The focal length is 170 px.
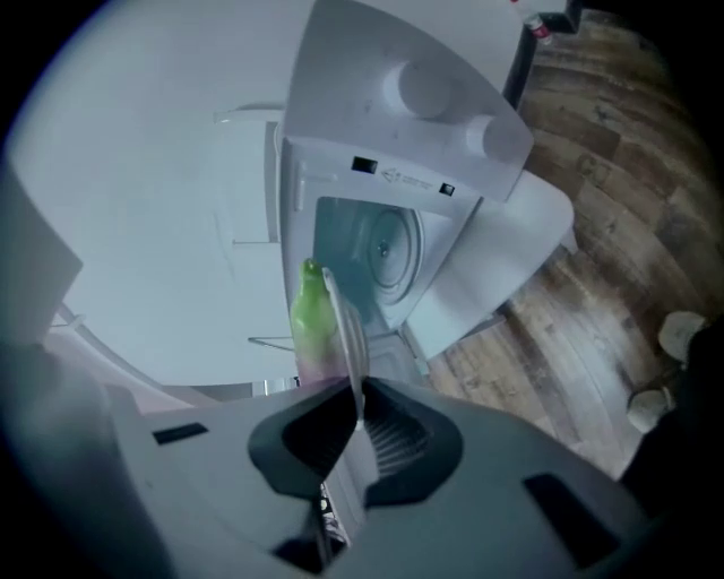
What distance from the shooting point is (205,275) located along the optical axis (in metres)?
0.461

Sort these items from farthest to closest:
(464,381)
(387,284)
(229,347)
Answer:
(229,347) → (464,381) → (387,284)

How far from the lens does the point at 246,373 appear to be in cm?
109.3

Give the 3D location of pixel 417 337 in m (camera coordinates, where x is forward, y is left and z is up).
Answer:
(0.367, -0.122, -0.110)

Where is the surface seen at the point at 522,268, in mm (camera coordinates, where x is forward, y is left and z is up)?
(167, -197, 25)

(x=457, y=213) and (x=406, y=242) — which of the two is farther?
(x=406, y=242)

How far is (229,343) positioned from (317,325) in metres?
1.001

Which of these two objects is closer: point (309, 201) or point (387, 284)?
point (309, 201)

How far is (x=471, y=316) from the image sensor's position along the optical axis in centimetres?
24.3

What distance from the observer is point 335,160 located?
0.364 feet

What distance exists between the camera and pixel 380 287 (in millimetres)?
408

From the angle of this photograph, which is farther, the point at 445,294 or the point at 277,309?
the point at 277,309

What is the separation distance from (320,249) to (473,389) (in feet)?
2.823

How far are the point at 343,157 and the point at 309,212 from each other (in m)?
0.053

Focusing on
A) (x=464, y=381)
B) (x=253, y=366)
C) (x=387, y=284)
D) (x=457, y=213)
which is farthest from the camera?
(x=253, y=366)

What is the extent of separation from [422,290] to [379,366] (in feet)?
0.596

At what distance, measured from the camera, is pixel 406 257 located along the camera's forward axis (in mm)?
319

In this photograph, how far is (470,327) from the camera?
9.73 inches

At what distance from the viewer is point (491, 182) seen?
0.467 feet

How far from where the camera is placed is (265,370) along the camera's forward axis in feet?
3.700

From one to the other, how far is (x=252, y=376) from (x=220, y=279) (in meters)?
1.061

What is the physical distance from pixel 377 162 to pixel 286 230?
0.321 ft

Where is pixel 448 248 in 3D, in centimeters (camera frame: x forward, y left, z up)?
(25.7, -13.7, 6.6)
